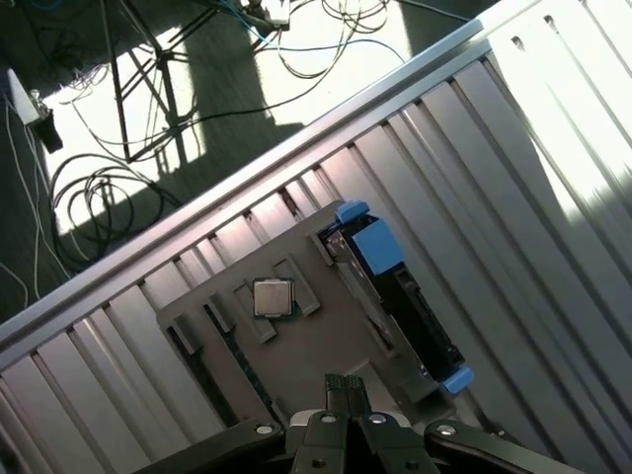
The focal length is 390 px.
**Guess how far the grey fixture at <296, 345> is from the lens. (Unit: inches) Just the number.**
14.2

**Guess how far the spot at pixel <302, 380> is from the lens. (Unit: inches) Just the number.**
14.2

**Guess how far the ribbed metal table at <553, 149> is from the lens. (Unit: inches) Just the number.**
15.1

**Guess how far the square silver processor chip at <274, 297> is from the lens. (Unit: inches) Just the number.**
13.8

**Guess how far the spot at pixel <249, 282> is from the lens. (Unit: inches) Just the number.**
14.1

